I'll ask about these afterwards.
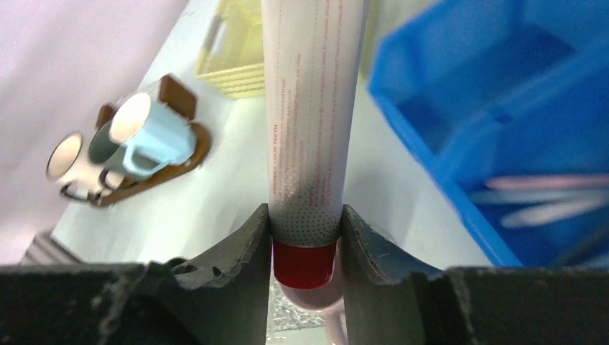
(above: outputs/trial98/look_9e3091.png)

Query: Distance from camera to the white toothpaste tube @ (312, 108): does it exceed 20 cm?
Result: No.
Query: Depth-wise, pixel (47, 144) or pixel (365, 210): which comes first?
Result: Pixel (365, 210).
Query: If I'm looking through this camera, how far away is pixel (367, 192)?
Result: About 39.8 cm.
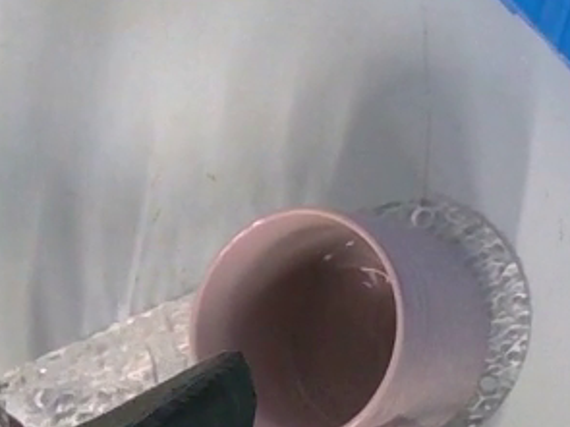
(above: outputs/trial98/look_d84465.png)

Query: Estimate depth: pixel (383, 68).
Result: About 41.6 cm.
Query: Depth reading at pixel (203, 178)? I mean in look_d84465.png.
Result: About 45.8 cm.
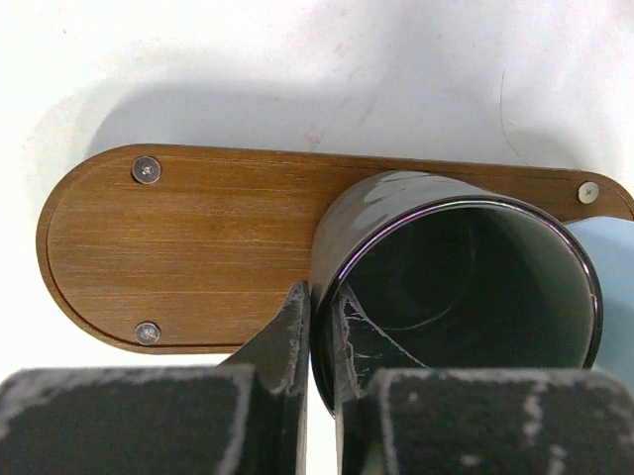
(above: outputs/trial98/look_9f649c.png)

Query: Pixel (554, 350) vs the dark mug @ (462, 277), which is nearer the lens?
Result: Pixel (554, 350).
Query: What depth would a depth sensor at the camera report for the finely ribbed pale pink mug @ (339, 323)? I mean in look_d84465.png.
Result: About 39.4 cm.
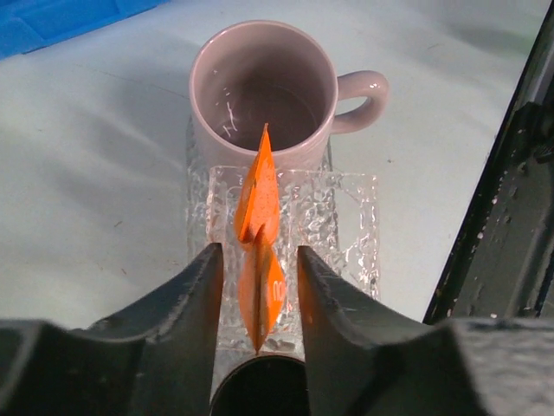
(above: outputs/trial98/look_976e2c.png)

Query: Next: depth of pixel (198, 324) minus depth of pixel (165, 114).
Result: About -22.1 cm.
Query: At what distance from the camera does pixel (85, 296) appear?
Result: About 27.6 cm.
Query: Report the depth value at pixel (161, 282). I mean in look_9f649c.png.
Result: About 20.0 cm.
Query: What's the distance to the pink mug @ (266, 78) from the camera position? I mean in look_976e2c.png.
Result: About 27.3 cm.
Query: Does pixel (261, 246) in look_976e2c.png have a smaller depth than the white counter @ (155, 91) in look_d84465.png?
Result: Yes.
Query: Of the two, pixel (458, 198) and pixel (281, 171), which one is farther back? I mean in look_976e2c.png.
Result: Pixel (458, 198).
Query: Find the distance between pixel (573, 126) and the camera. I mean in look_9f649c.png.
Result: About 23.4 cm.
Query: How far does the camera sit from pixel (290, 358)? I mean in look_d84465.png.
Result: About 38.2 cm.
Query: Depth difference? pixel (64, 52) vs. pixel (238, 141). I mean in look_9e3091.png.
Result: About 13.5 cm.
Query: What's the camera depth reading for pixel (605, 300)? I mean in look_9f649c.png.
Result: About 14.8 cm.
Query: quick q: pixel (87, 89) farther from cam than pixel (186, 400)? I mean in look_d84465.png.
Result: Yes.
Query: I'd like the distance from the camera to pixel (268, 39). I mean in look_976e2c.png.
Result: About 24.0 cm.
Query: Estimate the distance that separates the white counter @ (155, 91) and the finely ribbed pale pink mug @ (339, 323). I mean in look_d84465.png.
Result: About 17.3 cm.
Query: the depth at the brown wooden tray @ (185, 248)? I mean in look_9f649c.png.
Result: About 19.8 cm.
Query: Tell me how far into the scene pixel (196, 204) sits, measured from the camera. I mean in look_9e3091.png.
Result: About 52.3 cm.
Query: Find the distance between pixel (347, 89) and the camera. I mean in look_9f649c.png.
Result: About 21.3 cm.
